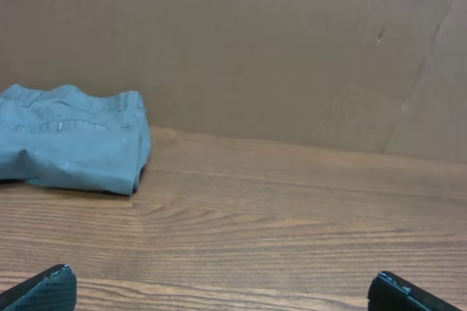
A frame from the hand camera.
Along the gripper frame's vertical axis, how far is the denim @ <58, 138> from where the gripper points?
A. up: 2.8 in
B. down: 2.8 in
B
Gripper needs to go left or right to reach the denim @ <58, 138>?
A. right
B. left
B
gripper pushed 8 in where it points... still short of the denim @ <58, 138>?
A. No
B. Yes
B
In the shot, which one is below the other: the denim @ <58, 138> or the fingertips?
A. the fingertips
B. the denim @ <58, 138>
A
